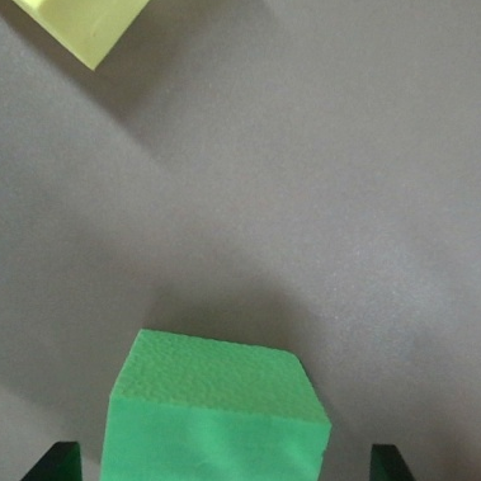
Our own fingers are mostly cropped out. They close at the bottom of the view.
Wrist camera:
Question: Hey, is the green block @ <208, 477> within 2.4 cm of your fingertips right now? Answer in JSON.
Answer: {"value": false}

